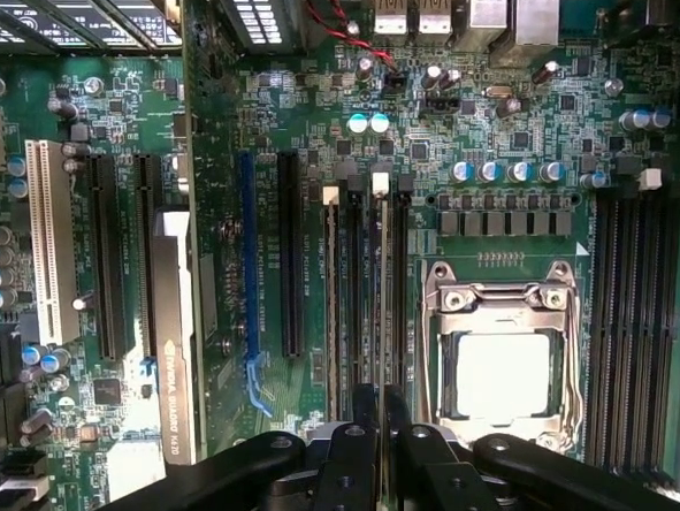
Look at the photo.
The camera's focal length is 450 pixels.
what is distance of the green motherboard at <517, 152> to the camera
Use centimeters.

20.3 cm

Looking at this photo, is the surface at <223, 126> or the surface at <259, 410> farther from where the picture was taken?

the surface at <259, 410>

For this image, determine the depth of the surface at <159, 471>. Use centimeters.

20.6 cm

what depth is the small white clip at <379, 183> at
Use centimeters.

18.5 cm

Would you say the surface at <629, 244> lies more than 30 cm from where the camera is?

no

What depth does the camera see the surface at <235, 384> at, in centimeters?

17.4 cm

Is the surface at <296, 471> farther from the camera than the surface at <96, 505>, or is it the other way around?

the surface at <96, 505>

